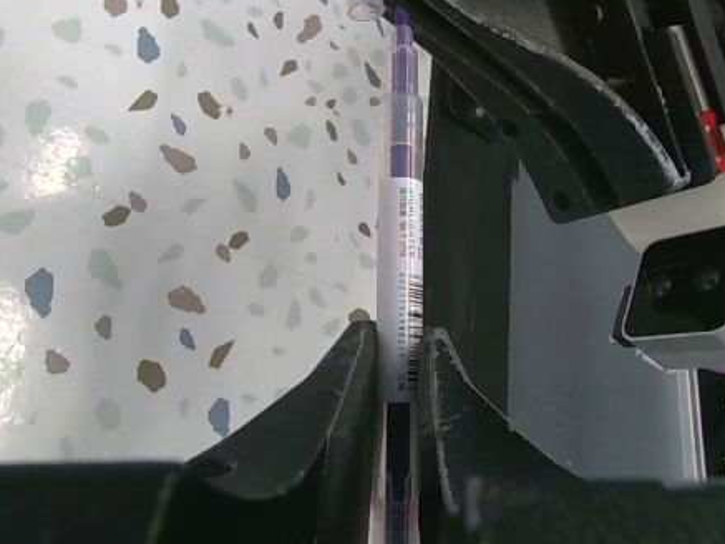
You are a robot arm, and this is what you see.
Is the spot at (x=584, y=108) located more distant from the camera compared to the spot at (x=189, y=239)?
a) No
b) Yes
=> a
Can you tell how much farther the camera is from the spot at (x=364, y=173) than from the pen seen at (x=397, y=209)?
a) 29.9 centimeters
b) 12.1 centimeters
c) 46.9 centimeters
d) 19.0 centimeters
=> a
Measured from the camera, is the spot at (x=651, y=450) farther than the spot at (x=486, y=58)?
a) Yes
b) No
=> a
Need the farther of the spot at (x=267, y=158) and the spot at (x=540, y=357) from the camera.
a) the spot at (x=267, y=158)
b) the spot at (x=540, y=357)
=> b
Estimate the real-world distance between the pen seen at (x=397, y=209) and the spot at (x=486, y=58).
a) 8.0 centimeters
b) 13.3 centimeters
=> a
